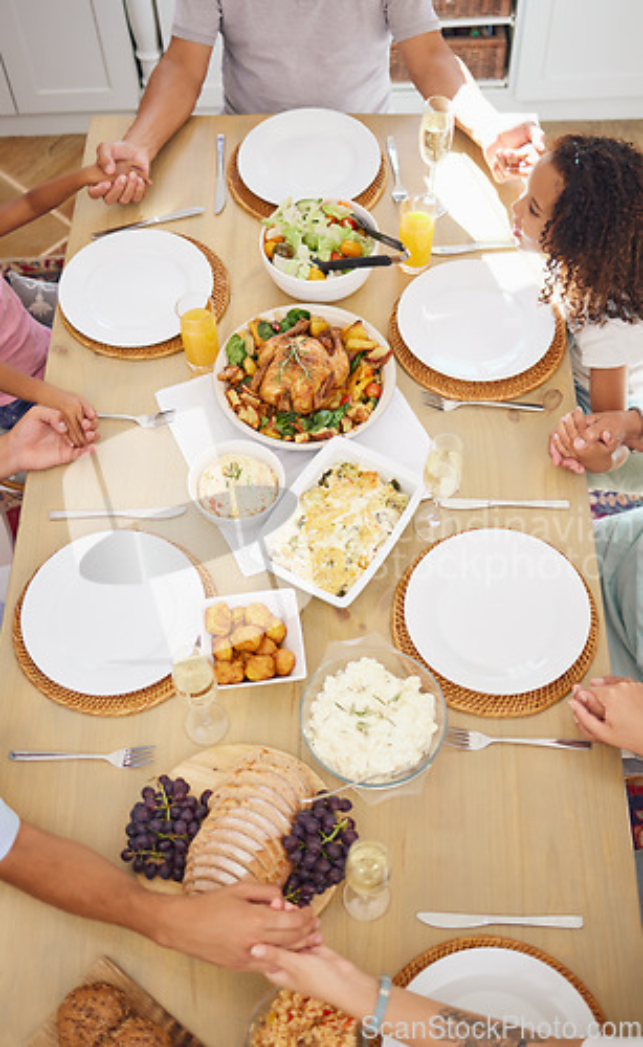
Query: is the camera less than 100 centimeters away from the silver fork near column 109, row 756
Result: nope
